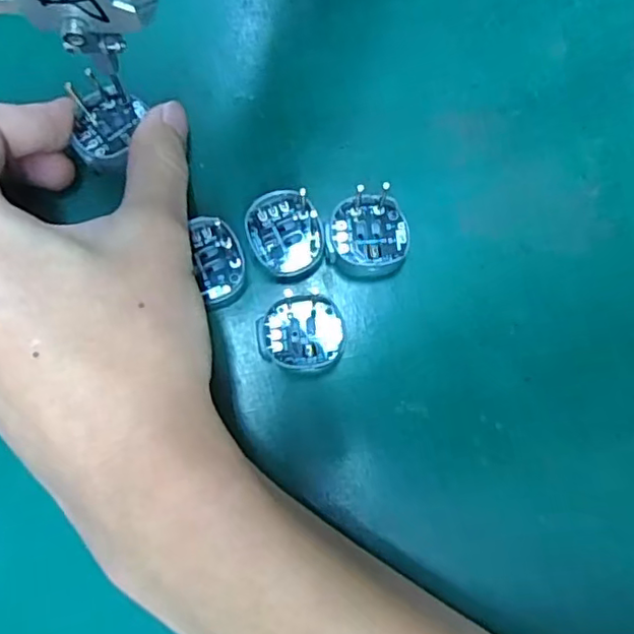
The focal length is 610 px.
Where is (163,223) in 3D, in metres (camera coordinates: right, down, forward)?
(-0.045, -0.027, 0.179)

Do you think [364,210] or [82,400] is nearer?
[82,400]

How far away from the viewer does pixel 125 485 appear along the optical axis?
14.5 cm

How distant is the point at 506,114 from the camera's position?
0.224 meters

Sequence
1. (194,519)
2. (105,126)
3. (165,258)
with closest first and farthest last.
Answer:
(194,519), (165,258), (105,126)

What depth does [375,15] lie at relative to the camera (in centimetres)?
23.6

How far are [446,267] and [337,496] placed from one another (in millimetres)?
86

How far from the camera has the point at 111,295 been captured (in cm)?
15.8

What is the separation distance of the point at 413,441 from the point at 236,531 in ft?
0.259

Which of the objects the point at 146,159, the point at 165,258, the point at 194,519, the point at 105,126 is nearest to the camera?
the point at 194,519

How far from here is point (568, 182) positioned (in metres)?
0.219

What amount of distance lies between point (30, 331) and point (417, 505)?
4.92 inches

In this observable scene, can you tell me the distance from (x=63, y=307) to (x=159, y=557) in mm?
66

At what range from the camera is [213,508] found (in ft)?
0.467

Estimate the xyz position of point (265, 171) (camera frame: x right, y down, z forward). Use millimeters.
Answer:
(-19, -52, 222)

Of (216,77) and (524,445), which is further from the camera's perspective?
(216,77)

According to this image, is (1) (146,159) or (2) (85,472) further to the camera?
(1) (146,159)

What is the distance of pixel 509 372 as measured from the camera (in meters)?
0.207

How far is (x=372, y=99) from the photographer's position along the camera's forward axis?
0.228 m

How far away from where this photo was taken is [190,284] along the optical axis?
0.578 ft

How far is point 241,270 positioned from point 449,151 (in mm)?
87

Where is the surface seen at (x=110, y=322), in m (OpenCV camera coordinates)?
(-0.052, 0.002, 0.155)

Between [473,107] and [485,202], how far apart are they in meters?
0.037
